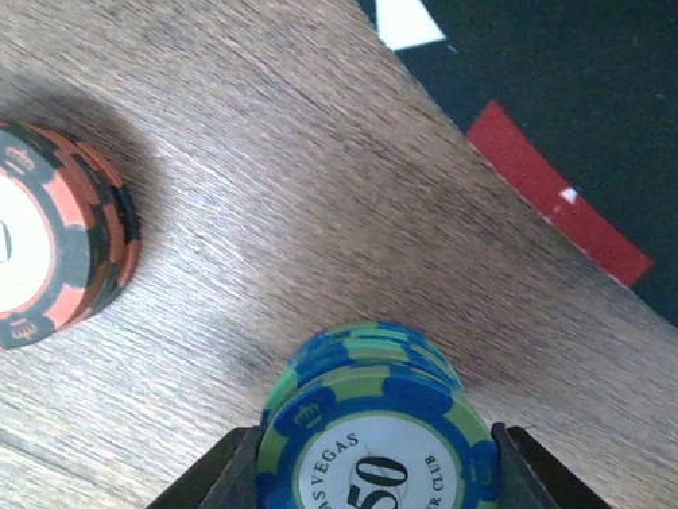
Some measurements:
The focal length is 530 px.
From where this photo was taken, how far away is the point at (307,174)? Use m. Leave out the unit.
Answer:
0.100
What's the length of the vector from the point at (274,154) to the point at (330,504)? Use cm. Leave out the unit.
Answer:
6.2
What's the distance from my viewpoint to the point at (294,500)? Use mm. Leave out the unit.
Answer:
84
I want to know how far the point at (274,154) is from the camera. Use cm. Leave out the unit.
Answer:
10.0
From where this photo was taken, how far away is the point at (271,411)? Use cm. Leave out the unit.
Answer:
8.9
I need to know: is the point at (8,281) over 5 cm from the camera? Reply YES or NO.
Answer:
YES
